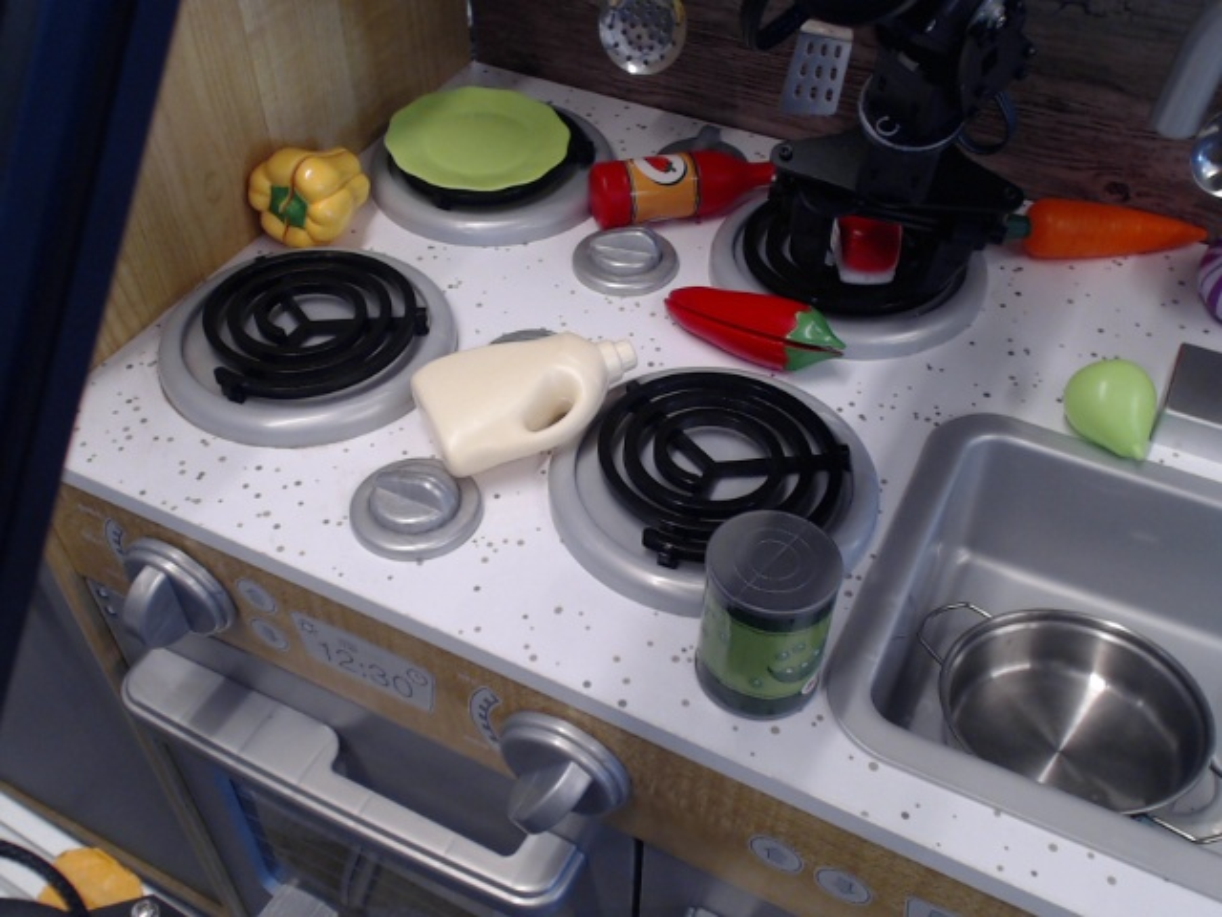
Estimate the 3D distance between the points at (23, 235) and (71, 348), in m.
0.02
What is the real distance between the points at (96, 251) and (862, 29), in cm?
22.7
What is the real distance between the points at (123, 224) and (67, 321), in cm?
1.5
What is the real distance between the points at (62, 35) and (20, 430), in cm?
5.4
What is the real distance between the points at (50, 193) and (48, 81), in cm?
1.4
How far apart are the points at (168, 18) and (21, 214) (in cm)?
3.1
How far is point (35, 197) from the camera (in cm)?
14.7
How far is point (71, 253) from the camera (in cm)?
15.4
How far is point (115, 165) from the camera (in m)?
0.15
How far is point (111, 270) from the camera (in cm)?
16.1
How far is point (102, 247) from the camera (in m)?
0.16
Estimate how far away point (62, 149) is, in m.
0.15
